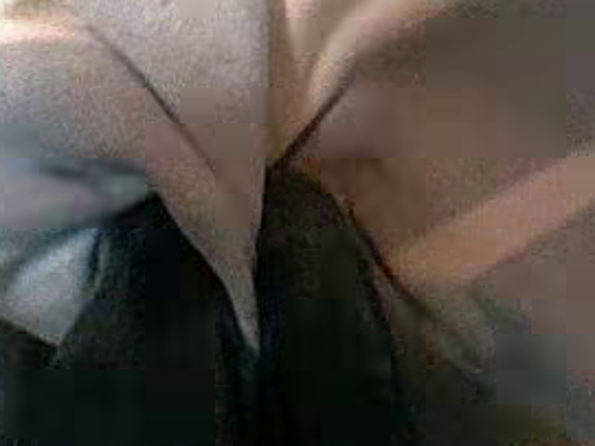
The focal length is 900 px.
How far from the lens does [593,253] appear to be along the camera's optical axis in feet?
0.274

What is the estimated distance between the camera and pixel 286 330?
69mm

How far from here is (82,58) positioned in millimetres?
68

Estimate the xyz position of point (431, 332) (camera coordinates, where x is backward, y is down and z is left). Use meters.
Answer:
(-0.079, 0.009, -0.011)

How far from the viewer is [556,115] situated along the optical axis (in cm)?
8.3

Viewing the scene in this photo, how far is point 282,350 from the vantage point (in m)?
0.068

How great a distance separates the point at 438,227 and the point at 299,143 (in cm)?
1.5

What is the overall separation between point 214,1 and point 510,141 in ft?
0.101

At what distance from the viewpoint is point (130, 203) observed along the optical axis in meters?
0.078

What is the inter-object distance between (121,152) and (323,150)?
21 millimetres

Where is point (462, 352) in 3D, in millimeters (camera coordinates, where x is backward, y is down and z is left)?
(-85, 11, -14)

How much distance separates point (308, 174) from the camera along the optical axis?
0.084 m

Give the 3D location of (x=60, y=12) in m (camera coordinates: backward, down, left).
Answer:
(-0.071, -0.017, 0.020)

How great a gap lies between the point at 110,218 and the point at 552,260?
3.9 cm

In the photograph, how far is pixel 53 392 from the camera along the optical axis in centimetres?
6.3

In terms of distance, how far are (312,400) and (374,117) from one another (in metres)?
0.029

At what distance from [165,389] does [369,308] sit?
1.7 centimetres

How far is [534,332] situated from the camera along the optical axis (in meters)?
0.084
